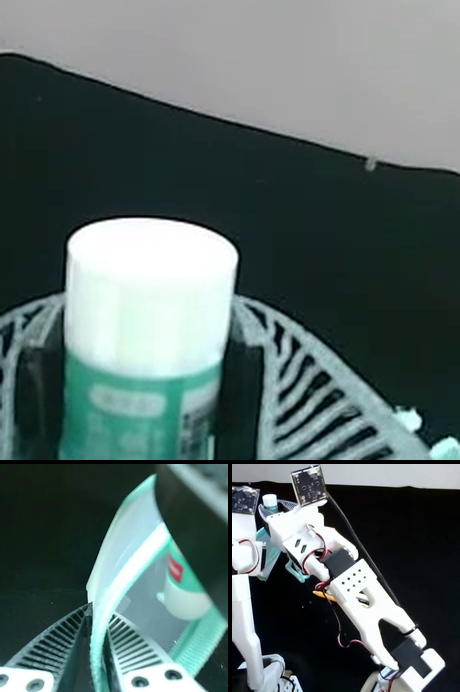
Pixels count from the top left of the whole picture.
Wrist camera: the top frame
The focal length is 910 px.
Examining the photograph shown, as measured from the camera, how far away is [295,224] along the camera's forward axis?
22.91 inches

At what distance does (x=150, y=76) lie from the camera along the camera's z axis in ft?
2.263

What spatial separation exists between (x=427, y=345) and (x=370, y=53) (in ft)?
0.578

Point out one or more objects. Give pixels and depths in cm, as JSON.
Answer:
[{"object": "glue stick", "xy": [135, 453], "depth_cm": 12.2}]

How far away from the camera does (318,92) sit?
0.594m

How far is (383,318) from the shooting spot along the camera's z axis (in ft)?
1.662

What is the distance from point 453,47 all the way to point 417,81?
0.036 metres

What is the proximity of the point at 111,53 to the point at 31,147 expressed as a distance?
0.097m

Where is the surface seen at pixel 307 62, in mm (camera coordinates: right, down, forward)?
(50, -108, 581)

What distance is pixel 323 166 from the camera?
0.617 m

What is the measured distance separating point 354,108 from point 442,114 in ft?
0.200

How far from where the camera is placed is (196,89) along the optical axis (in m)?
0.667

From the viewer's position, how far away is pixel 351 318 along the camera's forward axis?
20.15 inches

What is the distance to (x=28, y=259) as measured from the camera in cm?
60.1

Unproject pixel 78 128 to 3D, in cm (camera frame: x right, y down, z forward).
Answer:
(-11.9, -8.0, 70.6)
